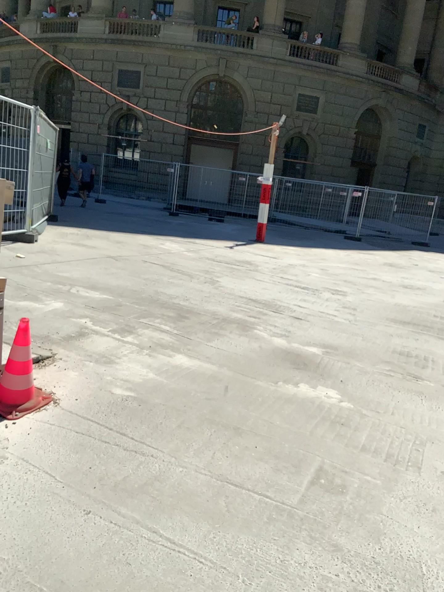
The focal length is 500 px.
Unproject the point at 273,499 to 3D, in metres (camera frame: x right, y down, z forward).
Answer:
(0.21, 0.87, 2.10)

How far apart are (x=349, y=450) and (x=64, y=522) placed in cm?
143

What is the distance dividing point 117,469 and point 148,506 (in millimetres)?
280

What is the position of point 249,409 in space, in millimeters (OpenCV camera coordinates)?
(156, 672, 2891)

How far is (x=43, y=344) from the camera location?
11.3 ft

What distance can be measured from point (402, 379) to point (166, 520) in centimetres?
245

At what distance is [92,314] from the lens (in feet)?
14.1

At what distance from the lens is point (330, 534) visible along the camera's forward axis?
194 cm

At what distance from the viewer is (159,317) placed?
14.8 feet

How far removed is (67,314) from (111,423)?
6.00 ft

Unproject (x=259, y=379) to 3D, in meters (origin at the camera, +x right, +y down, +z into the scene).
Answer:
(0.24, 0.58, 3.36)

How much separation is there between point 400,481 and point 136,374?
1672 millimetres

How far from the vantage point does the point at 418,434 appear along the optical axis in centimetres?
284

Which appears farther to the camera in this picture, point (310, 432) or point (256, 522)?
point (310, 432)

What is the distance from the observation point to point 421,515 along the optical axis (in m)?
2.11

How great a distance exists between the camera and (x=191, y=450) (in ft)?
7.85

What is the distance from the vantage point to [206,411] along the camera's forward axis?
9.17 feet

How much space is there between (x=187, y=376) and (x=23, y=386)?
1.05 metres

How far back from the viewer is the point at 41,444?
232 cm
